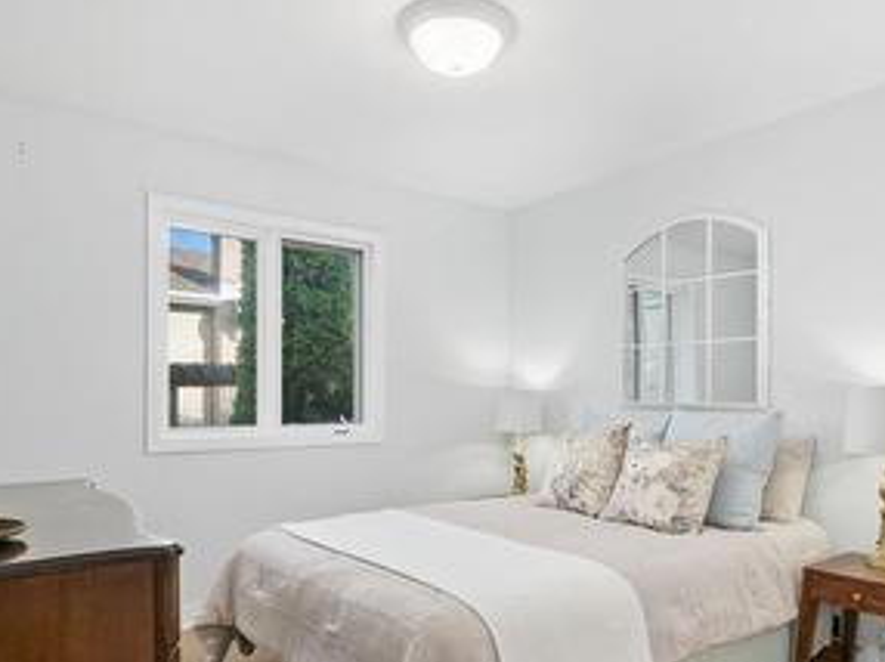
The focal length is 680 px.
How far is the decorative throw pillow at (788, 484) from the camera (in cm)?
303.1
